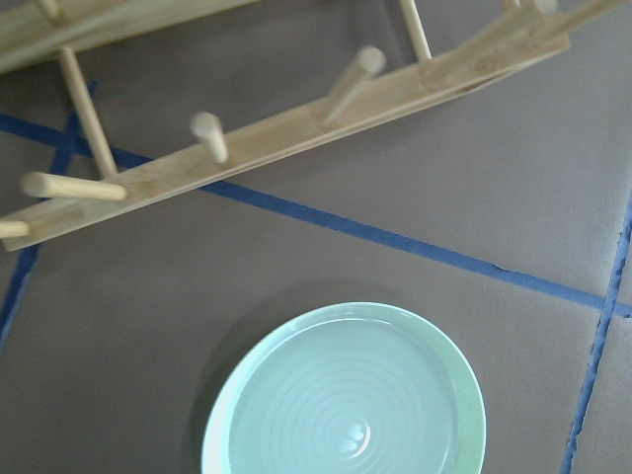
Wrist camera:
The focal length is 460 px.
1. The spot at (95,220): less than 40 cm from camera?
Yes.
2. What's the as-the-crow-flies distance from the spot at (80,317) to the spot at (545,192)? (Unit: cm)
33.0 cm.
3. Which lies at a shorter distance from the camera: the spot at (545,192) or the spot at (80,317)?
The spot at (80,317).
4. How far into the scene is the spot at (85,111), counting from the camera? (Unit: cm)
26.7 cm.
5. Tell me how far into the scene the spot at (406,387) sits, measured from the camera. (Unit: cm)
31.8 cm.
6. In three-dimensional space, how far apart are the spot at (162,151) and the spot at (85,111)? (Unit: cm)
4.7 cm.
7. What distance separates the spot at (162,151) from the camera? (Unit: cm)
28.4 cm.
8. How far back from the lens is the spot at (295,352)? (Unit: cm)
30.1 cm.
